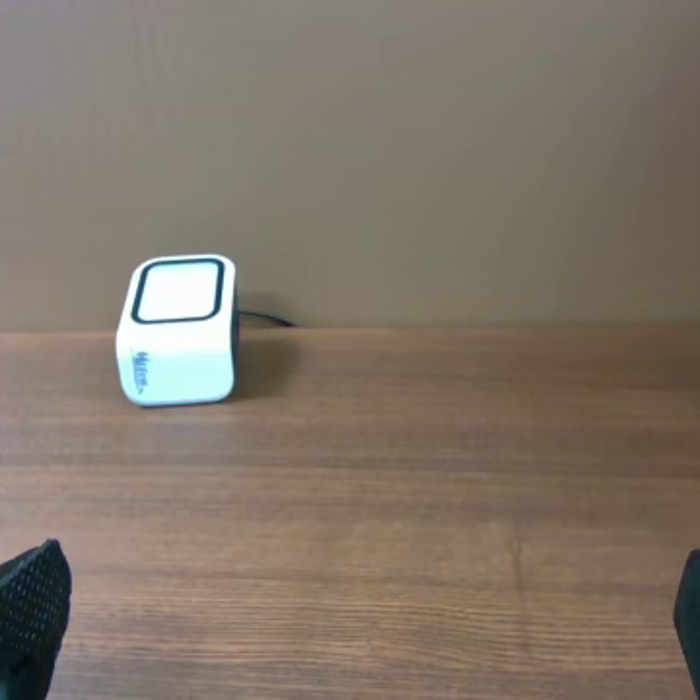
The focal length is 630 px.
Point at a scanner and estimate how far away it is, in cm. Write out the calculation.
Pixel: (179, 333)
Opposite edges: (117, 330), (238, 330)
Span in the image = 238 - 117 = 121 px
True span ≈ 9.5 cm
Distance = focal length × true span / span in the image = 630 × 9.5 / 121 = 49.5 cm
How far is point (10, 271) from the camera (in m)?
0.631
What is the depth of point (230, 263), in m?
0.564
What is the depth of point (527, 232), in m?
0.593
